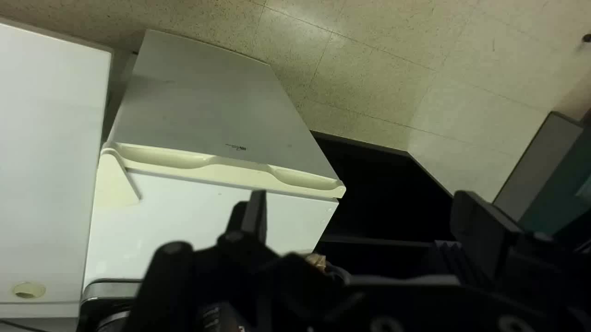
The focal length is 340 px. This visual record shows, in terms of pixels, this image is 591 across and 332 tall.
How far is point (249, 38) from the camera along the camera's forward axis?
1.24 m

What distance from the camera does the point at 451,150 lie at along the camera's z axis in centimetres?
175.9

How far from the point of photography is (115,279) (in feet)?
2.24

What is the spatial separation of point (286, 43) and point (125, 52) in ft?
1.84

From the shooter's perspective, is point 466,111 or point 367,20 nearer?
point 367,20

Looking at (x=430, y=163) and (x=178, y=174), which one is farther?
(x=430, y=163)

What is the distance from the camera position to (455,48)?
1.45 metres

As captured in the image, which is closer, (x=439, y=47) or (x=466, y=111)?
(x=439, y=47)

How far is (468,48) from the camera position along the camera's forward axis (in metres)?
1.47

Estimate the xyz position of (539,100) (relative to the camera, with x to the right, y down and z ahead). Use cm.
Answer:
(123.0, -33.9, 172.7)

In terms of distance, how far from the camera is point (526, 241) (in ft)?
0.38

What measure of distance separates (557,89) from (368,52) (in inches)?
42.80

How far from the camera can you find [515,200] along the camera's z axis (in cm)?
202.9

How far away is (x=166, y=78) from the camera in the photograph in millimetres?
854

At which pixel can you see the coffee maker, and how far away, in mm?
(111, 289), 663 mm

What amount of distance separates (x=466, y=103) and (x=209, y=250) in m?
1.75

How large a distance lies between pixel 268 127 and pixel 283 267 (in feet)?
2.33

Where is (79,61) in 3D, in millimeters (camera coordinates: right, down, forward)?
(-379, -184, 589)
